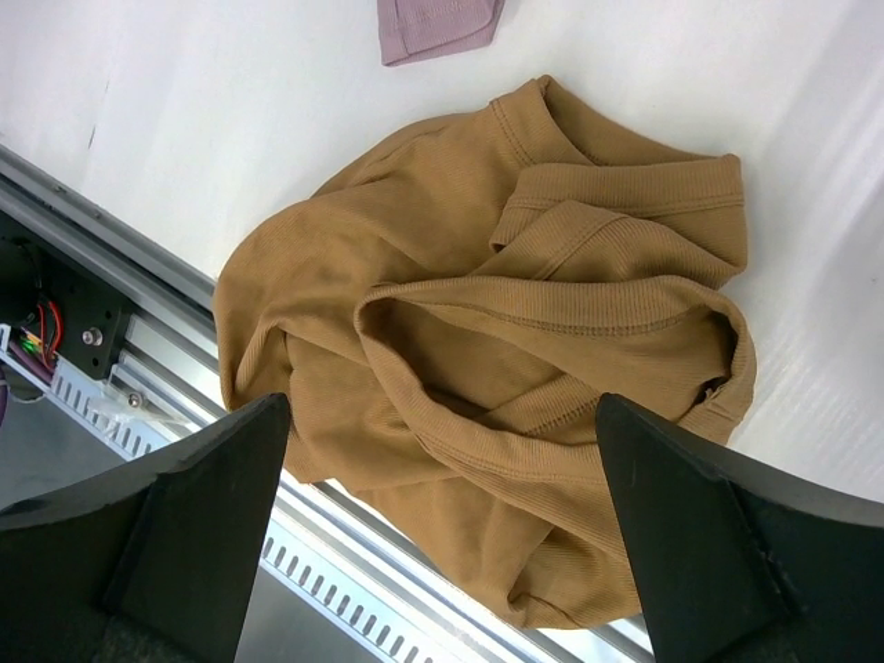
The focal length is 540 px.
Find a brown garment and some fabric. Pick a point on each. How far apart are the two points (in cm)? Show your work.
Brown garment: pixel (520, 258), depth ~ 24.5 cm
Fabric: pixel (419, 31), depth ~ 28.8 cm
Offset in the image plane ~ 13.8 cm
Depth offset = 28.8 - 24.5 = 4.3 cm
Straight-line distance = sqrt(offset in the image plane**2 + depth offset**2) = sqrt(13.8**2 + 4.3**2) = 14.5 cm
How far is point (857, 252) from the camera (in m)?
0.238
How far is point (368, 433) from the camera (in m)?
0.312
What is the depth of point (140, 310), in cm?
39.0
